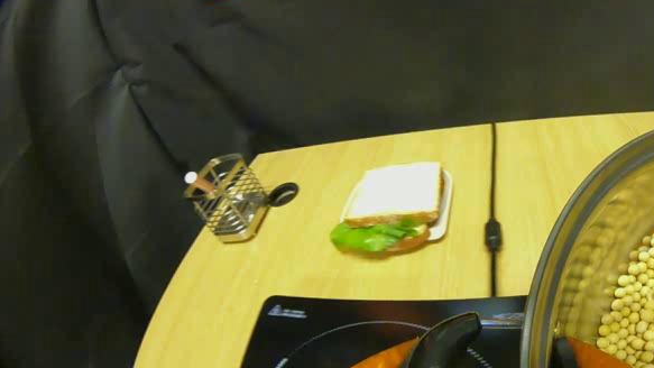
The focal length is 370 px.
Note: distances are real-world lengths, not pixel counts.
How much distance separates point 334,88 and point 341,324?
0.44 metres

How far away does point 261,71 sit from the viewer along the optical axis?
0.60m

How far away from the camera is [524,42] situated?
0.42 m

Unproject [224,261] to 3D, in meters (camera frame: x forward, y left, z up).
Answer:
(0.486, 0.154, -0.119)

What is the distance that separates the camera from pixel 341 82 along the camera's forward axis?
573 mm

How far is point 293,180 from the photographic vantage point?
60.4cm

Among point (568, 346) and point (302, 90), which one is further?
point (302, 90)

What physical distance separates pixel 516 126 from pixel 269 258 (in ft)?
1.41

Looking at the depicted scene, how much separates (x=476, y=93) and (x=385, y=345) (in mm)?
450

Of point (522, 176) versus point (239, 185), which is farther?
point (239, 185)

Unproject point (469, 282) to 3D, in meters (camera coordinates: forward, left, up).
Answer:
(0.303, -0.128, -0.107)

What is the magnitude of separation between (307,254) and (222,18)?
1.510 feet

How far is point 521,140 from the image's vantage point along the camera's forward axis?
453mm

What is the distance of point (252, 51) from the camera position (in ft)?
1.90

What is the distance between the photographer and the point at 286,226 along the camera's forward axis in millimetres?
494

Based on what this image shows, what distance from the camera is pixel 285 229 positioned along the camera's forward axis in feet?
1.60

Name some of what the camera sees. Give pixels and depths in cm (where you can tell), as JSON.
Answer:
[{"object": "black induction cooktop", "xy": [303, 348], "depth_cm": 25.2}, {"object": "sandwich plate", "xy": [390, 210], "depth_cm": 36.5}, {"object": "wire holder", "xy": [228, 196]}]

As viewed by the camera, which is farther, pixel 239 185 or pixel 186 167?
pixel 186 167
